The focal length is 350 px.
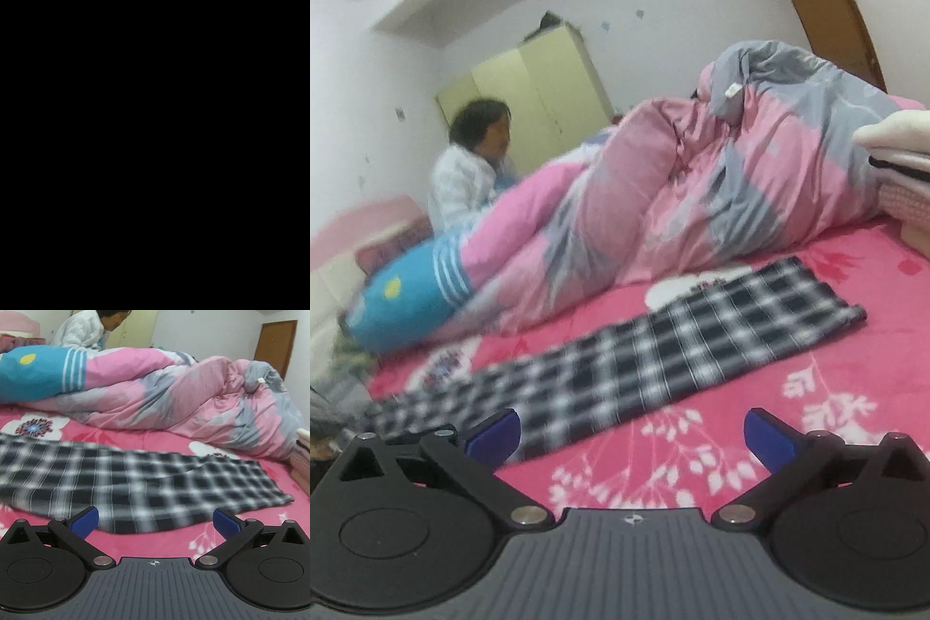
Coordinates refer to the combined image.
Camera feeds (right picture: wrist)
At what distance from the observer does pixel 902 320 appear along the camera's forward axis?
0.349m

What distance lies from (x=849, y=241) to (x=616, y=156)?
482mm

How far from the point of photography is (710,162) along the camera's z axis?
677 millimetres

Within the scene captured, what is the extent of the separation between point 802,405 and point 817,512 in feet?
1.027

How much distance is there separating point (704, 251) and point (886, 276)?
0.324 meters

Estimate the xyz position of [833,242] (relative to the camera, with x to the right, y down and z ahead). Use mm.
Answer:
(391, -129, 563)

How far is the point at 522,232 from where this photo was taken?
30.67 inches

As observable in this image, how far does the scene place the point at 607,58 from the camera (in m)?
2.093

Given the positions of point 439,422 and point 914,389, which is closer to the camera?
point 914,389

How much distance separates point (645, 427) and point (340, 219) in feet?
5.282

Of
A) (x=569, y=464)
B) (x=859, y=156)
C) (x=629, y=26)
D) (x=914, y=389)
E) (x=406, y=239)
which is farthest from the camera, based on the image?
(x=629, y=26)

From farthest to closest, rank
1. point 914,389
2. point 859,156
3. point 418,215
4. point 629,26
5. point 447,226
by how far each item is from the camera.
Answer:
point 629,26 → point 418,215 → point 447,226 → point 859,156 → point 914,389

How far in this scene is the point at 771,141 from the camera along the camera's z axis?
569 millimetres

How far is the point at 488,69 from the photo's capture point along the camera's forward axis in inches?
73.41

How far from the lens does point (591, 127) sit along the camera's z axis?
2.110 metres

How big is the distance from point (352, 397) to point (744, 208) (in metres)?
1.032

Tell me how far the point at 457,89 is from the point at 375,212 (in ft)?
4.002

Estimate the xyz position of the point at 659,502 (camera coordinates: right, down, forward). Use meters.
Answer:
(0.035, 0.177, 0.291)

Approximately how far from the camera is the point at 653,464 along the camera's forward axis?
33.7 centimetres

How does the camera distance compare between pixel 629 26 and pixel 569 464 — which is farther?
pixel 629 26

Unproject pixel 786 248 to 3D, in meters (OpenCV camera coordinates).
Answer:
(0.309, -0.118, 0.603)

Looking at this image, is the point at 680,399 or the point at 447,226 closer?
the point at 680,399

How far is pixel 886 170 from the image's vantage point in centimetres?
42.2
